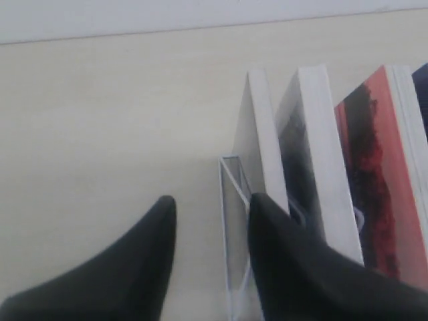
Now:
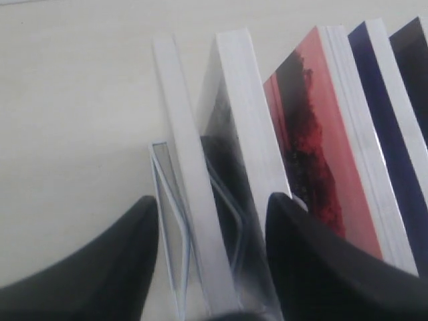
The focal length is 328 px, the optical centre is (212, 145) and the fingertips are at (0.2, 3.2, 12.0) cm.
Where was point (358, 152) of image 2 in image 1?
[413, 172]
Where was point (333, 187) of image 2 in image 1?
[388, 202]
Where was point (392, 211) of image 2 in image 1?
out of view
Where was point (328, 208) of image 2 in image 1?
[383, 220]
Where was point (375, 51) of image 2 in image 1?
out of view
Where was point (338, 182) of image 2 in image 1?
[393, 198]
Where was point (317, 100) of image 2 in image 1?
[380, 126]
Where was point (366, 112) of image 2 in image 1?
[423, 139]
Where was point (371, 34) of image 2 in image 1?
out of view
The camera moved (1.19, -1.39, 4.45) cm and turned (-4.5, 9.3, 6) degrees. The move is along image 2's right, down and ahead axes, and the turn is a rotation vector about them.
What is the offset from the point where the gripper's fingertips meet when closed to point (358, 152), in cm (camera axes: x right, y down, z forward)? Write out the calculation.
Match in image 1: (413, 172)
Lens distortion: small
Without the rotation = (413, 172) rotated by (4.5, -9.3, -6) degrees = (346, 128)
Shift in y = 128 − 152 = -24 px
Pixels from centre = 128 − 145 = -17 px
Depth = (focal length × move down − pixels from centre × move ahead) ÷ shift = (328 × (-1.39) − (-17) × 4.45) ÷ (-24) = (-455.92 − (-75.65)) ÷ (-24) = -380.27 ÷ (-24) = 15.8 cm
Right of the camera = (x − centre x) × depth ÷ focal length = (358 − 212) × 15.8 ÷ 328 = 7.0 cm
Down from the camera = (y − centre y) × depth ÷ focal length = (152 − 145) × 15.8 ÷ 328 = 0.3 cm
Offset = (right, down, depth) − fingertips = (7.0, 0.3, 15.8) − (0.2, 3.2, 12.0) = (6.8, -2.9, 3.8) cm
Would the fingertips close on that exact spot? no
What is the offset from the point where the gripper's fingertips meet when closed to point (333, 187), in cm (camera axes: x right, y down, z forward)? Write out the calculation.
Match in image 1: (388, 202)
Lens distortion: small
Without the rotation = (388, 202) rotated by (4.5, -9.3, -6) degrees = (327, 158)
Shift in y = 158 − 187 = -29 px
Pixels from centre = 158 − 145 = 13 px
Depth = (focal length × move down − pixels from centre × move ahead) ÷ shift = (328 × (-1.39) − 13 × 4.45) ÷ (-29) = (-455.92 − 57.85) ÷ (-29) = -513.77 ÷ (-29) = 17.7 cm
Right of the camera = (x − centre x) × depth ÷ focal length = (333 − 212) × 17.7 ÷ 328 = 6.5 cm
Down from the camera = (y − centre y) × depth ÷ focal length = (187 − 145) × 17.7 ÷ 328 = 2.3 cm
Offset = (right, down, depth) − fingertips = (6.5, 2.3, 17.7) − (0.2, 3.2, 12.0) = (6.3, -0.9, 5.7) cm
Would the fingertips close on that exact spot? no
